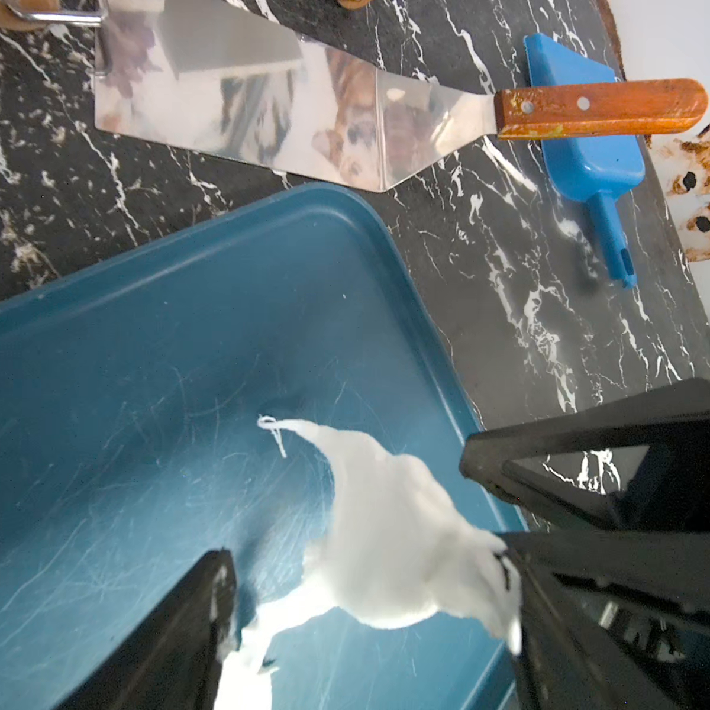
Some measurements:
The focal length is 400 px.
Query: Is the blue tray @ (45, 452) left or right of the robot hand?
Result: left
Query: how far the metal scraper @ (214, 82) from gripper fingers
A rough figure will do.
Result: 19 centimeters
Query: Robot, how far forward along the approach axis is the blue tray from your fingertips? A rough figure will do.
Result: 4 centimeters
